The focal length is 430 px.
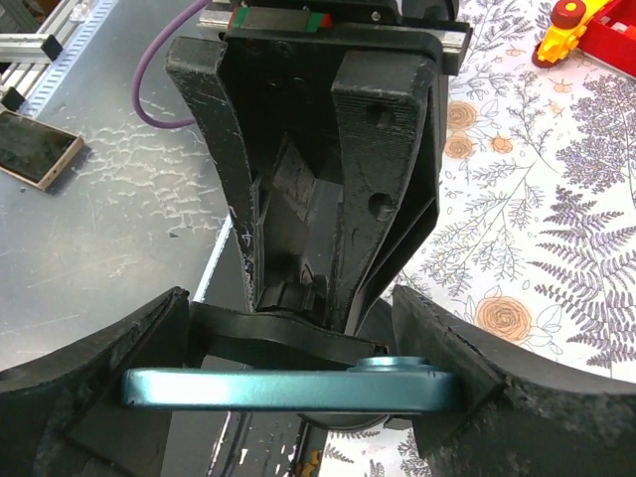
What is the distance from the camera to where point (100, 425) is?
7.9 cm

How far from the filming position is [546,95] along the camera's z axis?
44.1 centimetres

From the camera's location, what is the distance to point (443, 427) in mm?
100

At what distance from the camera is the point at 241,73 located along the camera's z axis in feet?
0.41

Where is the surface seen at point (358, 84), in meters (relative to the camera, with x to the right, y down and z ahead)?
(0.009, -0.037, 0.103)

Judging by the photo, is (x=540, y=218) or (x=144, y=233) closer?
(x=540, y=218)

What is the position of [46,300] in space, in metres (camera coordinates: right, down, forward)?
(-0.276, 0.063, 0.417)

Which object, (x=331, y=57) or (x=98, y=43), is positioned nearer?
(x=331, y=57)

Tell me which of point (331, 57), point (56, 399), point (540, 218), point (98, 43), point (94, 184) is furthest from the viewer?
point (98, 43)

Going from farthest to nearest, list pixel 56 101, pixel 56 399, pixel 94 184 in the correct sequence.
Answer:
pixel 56 101 → pixel 94 184 → pixel 56 399

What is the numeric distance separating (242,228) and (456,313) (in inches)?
9.73

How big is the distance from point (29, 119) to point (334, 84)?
0.59m

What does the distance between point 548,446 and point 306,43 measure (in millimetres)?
99

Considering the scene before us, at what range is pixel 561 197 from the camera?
0.39 metres

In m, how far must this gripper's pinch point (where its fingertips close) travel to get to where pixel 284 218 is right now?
0.03

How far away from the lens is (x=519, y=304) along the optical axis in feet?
1.14

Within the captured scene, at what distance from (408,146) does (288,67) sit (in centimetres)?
4.0

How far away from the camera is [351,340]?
150mm

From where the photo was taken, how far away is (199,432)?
1.092 ft

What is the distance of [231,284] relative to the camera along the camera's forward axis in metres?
0.39

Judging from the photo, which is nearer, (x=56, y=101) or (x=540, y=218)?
(x=540, y=218)

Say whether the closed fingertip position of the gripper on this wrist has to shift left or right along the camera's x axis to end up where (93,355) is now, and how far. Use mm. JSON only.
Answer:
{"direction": "left", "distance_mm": 35}

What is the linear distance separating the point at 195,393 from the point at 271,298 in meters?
0.08

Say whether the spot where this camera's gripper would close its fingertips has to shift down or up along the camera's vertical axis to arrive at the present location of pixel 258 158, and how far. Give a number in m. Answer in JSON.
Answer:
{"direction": "up", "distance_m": 0.046}

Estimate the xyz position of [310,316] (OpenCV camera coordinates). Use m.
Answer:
(-0.003, 0.029, 0.158)

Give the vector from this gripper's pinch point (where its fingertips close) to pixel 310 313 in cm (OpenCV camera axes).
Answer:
(0.6, 0.8, 0.9)

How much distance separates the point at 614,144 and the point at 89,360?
46.0cm
